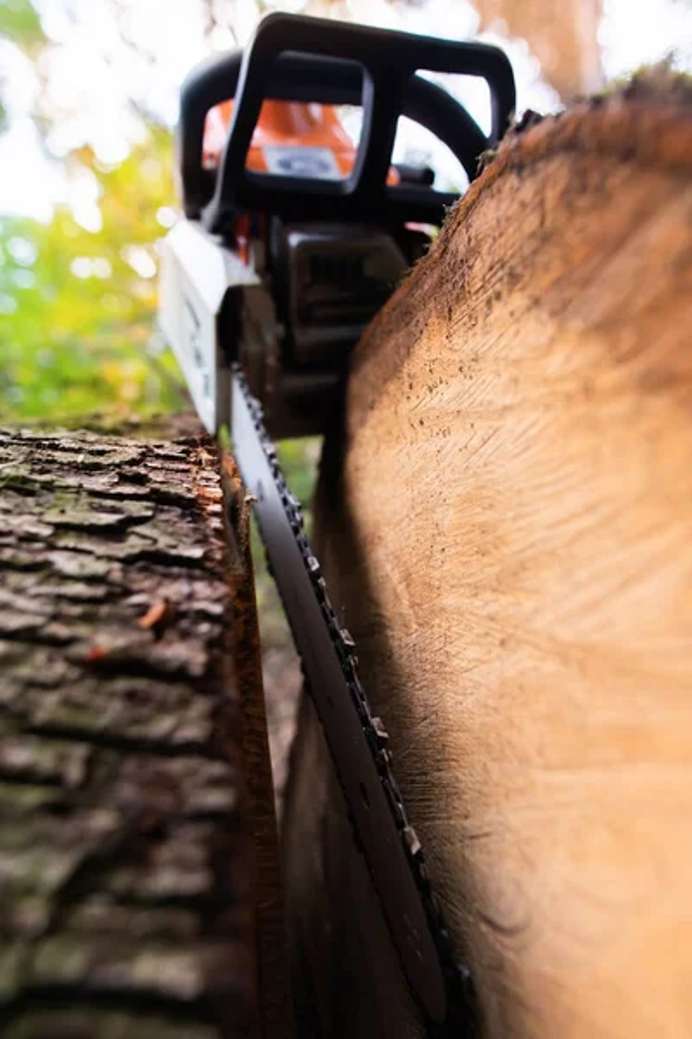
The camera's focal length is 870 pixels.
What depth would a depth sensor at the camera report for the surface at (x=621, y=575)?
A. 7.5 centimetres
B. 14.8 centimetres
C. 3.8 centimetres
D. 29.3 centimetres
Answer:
D
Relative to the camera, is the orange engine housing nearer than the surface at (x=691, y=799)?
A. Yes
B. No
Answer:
B
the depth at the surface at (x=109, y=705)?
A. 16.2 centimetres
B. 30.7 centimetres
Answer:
B
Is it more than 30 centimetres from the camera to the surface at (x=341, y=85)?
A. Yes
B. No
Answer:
A
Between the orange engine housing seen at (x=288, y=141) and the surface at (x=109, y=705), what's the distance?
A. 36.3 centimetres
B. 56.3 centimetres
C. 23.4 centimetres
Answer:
B
